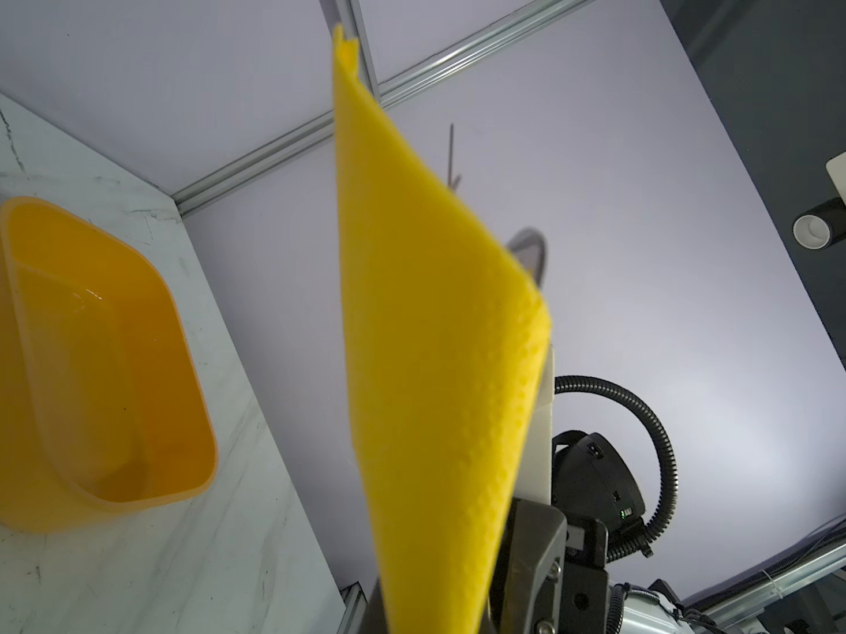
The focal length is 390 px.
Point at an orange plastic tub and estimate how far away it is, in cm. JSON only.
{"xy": [86, 414], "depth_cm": 34.1}
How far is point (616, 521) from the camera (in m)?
0.245
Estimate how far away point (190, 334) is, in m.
0.545
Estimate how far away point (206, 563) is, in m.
0.397
